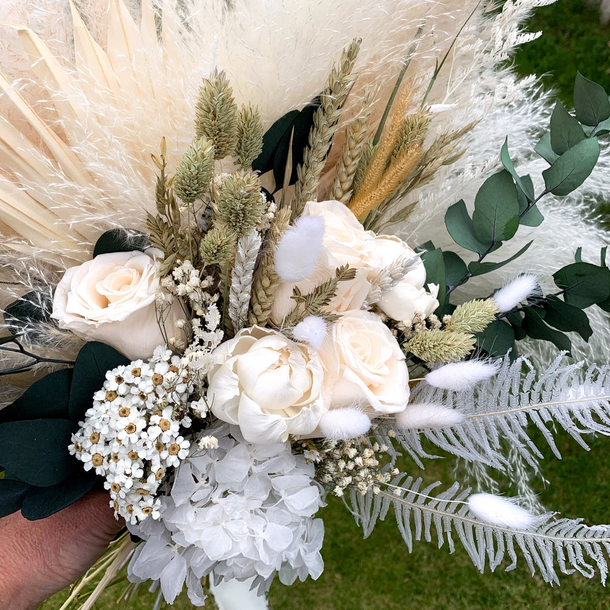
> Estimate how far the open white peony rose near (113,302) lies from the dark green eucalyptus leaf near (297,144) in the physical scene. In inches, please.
Around 4.8 in, point to point.
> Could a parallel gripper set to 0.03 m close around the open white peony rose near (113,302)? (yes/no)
no
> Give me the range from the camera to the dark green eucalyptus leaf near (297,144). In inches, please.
Somewhere near 16.3 in.
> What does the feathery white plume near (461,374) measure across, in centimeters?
Looks like 1.3 cm.
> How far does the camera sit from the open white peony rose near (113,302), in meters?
0.384 m, roughly.
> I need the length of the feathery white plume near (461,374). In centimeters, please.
I'd guess 3.6 cm.
